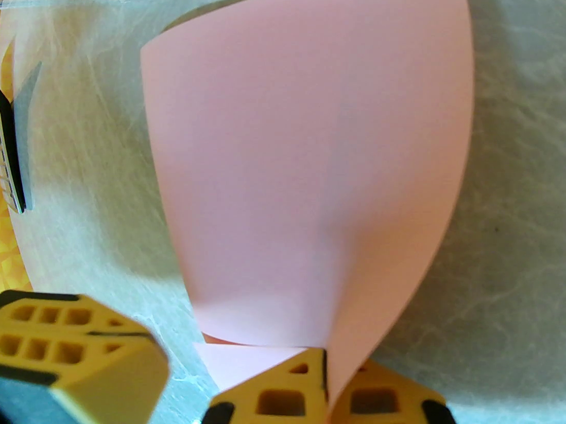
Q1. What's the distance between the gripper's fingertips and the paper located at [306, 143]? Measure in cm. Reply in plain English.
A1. From the end effector fingertips to the paper located at [306, 143] it is 6 cm.

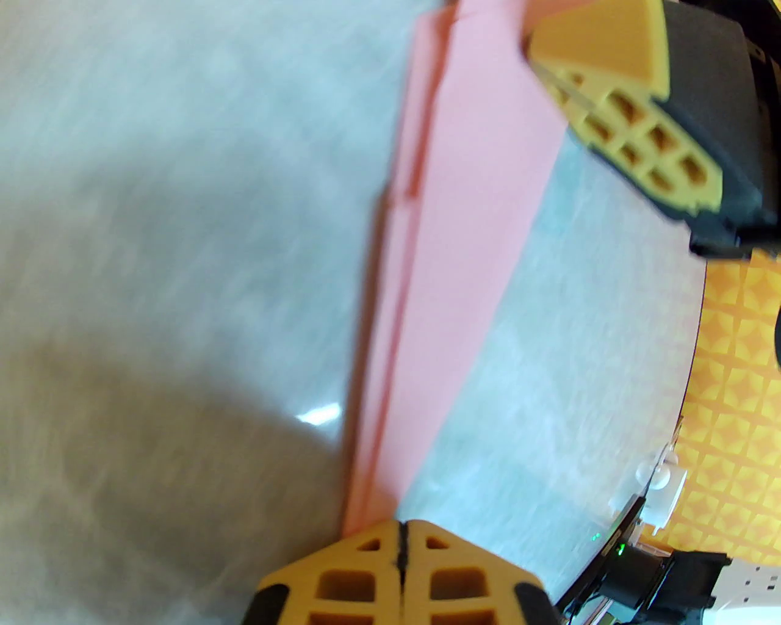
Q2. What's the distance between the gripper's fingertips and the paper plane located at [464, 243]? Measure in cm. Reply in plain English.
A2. From the end effector fingertips to the paper plane located at [464, 243] it is 7 cm.

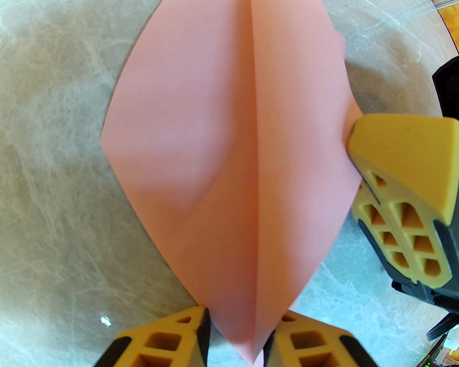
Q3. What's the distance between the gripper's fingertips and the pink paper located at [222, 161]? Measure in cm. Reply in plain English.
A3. From the end effector fingertips to the pink paper located at [222, 161] it is 6 cm.

